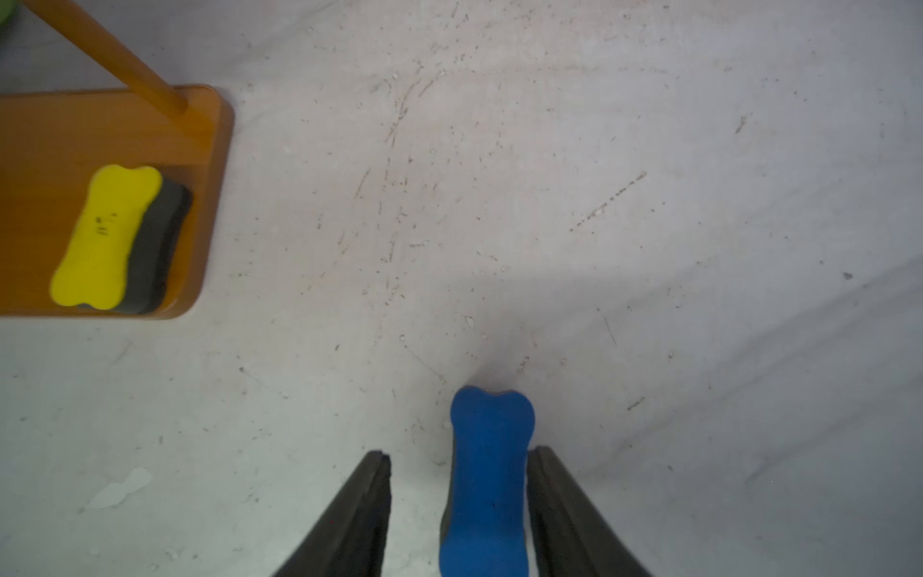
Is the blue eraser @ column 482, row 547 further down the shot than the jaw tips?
Yes.
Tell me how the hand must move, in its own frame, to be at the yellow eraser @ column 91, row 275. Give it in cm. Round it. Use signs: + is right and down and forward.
(-18, -2, 8)
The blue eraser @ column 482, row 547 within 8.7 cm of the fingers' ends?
Yes.
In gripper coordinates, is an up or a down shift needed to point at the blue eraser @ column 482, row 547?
down
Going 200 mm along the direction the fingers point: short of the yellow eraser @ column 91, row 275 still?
No.
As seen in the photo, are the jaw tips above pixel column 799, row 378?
No.
